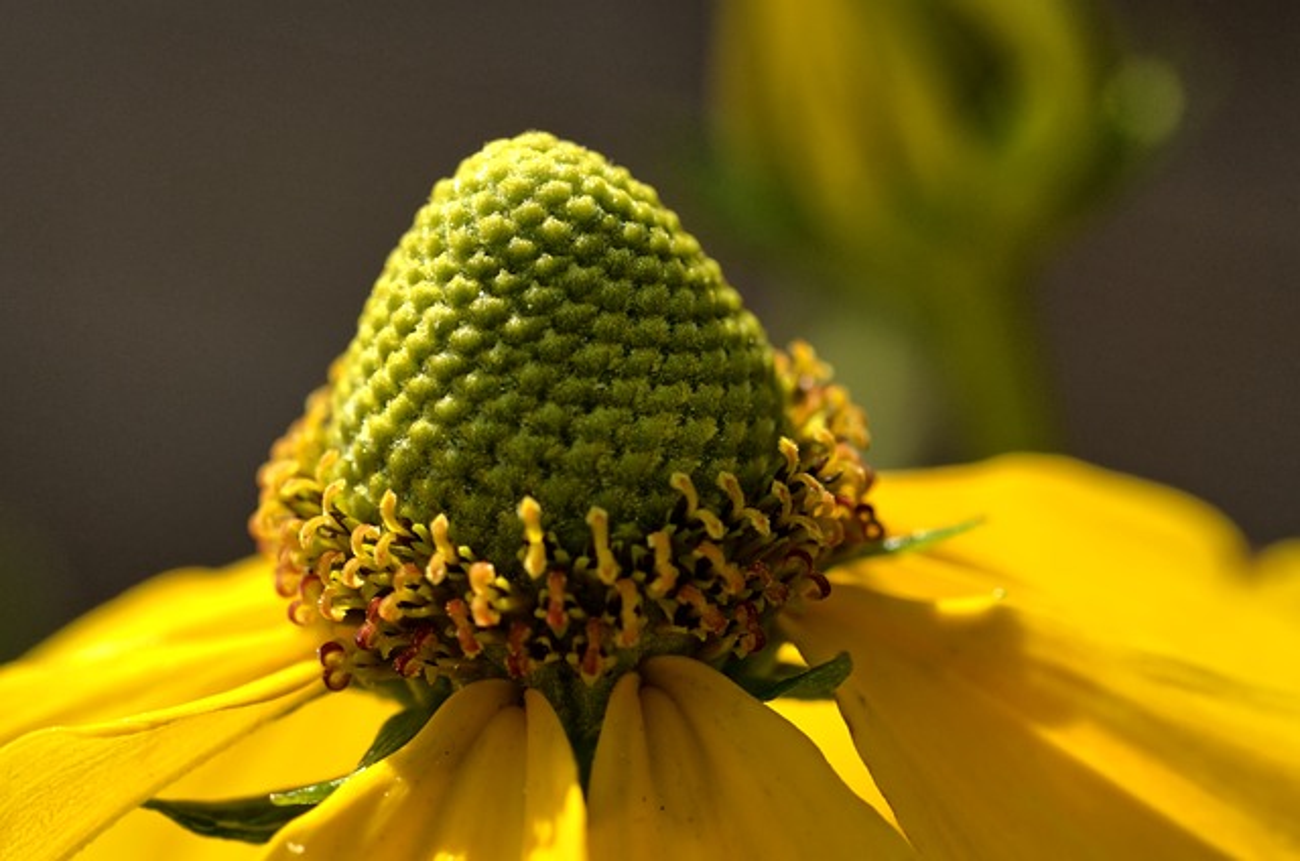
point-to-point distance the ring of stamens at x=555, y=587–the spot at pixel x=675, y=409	0.3 in
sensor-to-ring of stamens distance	3.8 in
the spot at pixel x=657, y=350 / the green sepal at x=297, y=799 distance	0.8 in
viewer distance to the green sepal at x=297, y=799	3.8 in
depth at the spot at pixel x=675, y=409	3.9 in
